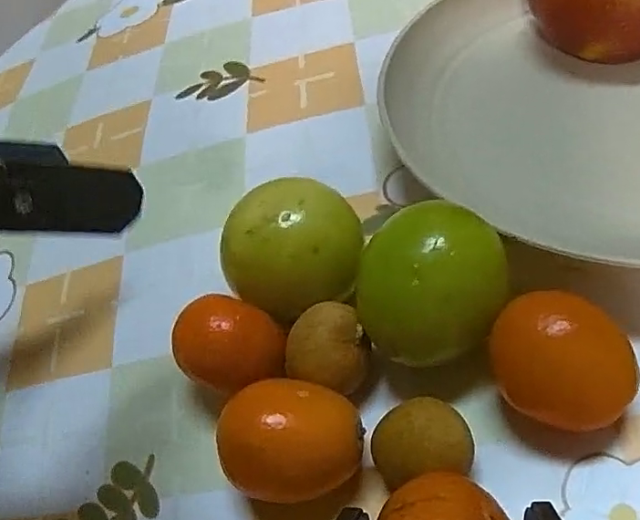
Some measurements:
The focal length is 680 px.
more distant of the point at 579,73 / the point at 544,408: the point at 579,73
Euclidean the point at 235,53–the point at 41,213: 22.3 cm
the point at 623,68–the point at 544,408 distance: 17.4 cm
